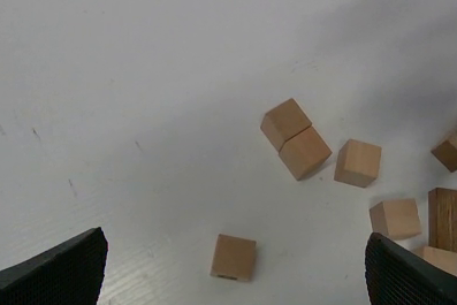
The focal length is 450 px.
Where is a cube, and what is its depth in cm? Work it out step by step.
Pixel: (358, 161)
Edge pixels: (337, 158), (378, 169)
Span in the image = sqrt((378 - 337)^2 + (169 - 158)^2) = 42 px
True span ≈ 3.6 cm
Depth = focal length * true span / span in the image = 450 * 3.6 / 42 = 38.6 cm
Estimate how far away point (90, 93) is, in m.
0.398
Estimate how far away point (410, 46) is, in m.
0.461
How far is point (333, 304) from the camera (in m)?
0.374
